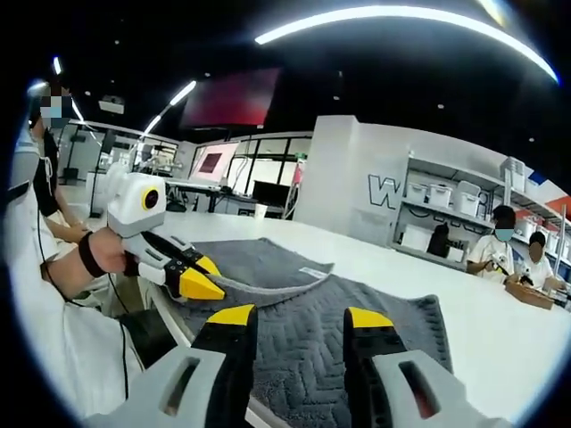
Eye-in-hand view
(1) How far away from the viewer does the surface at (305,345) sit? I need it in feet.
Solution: 0.5
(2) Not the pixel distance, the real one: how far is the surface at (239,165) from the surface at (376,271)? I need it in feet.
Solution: 17.1
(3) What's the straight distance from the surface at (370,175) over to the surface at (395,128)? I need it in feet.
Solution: 3.1
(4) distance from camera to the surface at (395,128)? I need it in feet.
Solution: 8.3
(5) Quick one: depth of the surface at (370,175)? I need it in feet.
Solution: 9.0
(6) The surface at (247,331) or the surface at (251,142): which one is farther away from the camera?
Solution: surface at (251,142)
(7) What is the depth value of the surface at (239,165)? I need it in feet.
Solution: 16.5
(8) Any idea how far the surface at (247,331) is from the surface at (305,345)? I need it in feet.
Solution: 0.4
